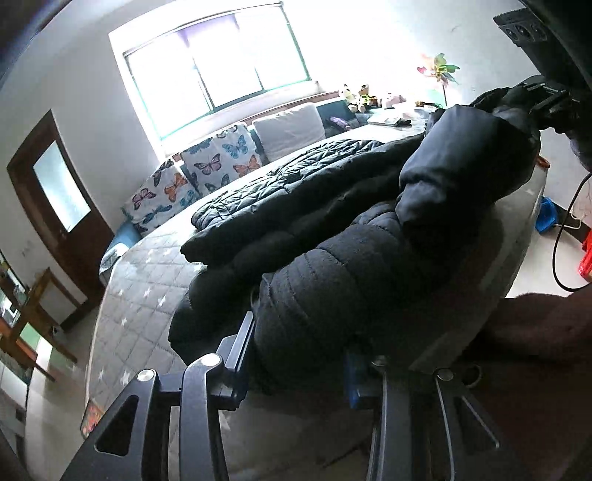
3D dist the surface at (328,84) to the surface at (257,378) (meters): 3.79
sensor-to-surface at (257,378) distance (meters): 0.09
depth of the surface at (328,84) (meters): 2.71
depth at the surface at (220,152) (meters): 1.92
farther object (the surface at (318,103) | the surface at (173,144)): surface at (173,144)
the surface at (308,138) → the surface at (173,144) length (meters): 1.92
